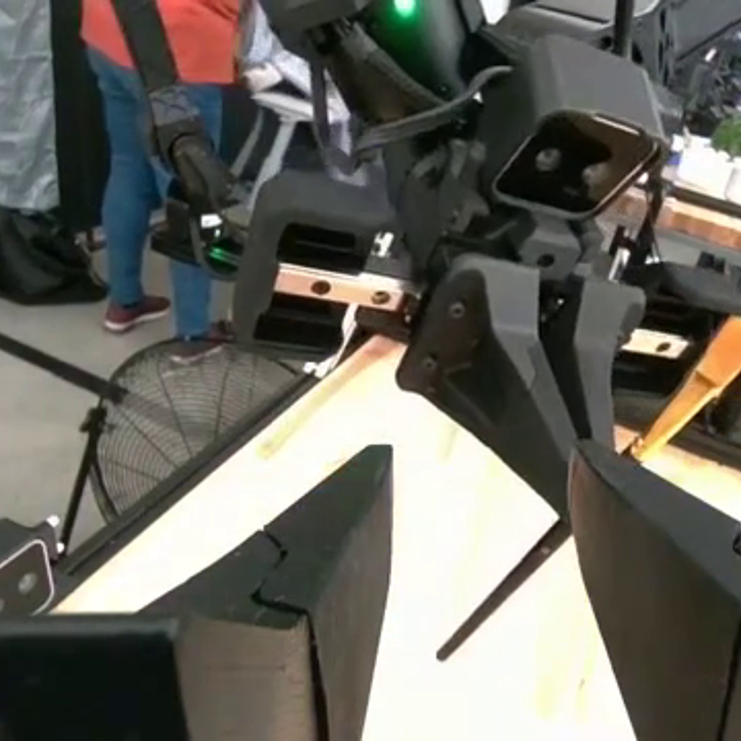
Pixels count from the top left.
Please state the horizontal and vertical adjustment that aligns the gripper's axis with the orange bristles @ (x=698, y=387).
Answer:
right by 9.4 centimeters, down by 4.5 centimeters
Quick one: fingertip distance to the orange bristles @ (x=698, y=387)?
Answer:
18.2 centimeters
